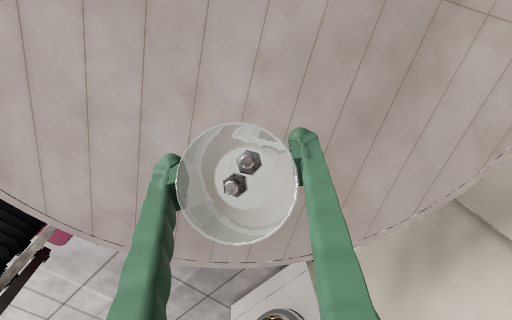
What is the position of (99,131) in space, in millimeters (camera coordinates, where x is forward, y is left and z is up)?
(325, 198, 36)

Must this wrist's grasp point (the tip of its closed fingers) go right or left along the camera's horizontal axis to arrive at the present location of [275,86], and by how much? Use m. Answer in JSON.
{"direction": "right", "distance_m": 0.036}

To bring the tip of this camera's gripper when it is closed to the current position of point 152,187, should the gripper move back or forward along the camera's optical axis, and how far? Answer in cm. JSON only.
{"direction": "back", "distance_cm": 3.6}

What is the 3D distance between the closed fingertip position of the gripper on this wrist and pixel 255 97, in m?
0.165

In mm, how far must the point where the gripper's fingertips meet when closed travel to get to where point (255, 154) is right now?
28

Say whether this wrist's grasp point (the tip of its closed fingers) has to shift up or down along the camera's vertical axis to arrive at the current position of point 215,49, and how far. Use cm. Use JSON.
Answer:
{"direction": "up", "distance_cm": 12.4}

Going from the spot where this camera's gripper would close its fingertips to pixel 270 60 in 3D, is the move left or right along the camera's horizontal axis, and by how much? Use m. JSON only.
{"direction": "right", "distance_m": 0.029}

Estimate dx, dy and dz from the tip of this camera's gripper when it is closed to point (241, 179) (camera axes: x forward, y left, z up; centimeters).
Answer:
(2.4, -0.1, -1.6)

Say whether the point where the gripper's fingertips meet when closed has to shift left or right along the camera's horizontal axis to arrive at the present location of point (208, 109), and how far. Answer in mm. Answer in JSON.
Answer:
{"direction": "left", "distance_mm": 47}

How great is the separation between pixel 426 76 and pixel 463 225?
930mm

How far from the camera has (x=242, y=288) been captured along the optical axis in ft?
5.156

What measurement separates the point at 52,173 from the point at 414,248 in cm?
120.1

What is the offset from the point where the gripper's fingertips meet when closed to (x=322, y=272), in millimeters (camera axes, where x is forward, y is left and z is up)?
(-104, -30, -32)

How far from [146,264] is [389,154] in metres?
0.367

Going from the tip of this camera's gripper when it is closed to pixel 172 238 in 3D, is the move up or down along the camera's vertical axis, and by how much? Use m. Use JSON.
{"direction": "down", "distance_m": 0.035}

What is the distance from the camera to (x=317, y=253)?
77mm

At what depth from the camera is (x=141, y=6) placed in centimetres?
26.8

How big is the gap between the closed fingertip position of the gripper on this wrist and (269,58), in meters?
0.174

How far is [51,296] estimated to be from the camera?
1492 mm

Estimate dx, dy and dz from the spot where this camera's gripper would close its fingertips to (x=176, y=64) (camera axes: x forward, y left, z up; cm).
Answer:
(12.2, 7.9, 10.9)
